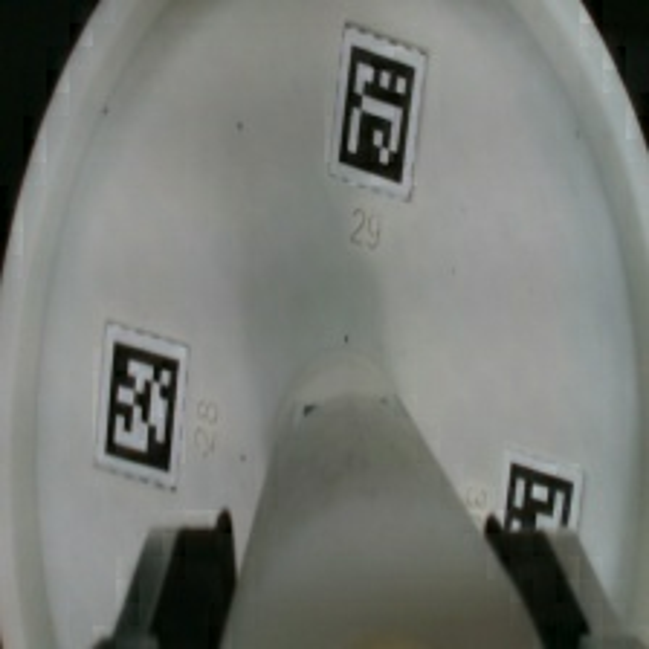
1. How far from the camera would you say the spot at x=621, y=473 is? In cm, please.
14.6
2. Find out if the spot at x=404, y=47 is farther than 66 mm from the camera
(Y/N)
Y.
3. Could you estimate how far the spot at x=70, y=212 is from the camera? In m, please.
0.146
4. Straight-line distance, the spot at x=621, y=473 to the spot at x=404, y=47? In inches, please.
4.0
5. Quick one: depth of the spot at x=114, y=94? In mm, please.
143
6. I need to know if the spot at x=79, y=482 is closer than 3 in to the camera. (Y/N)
N.
